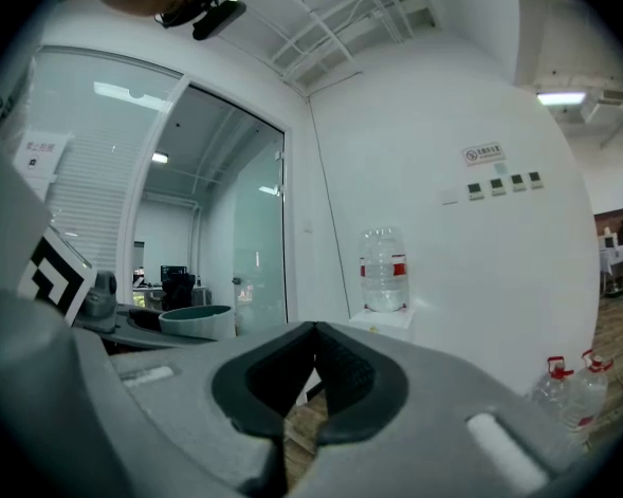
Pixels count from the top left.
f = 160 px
what depth is pixel 326,123 at Approx. 1.33 m.
Is the distance from the camera to pixel 215,107 greater than the distance to pixel 230,159? Nope.
Which one is farther, camera-wise: pixel 287,146 or pixel 206,182? Pixel 206,182.
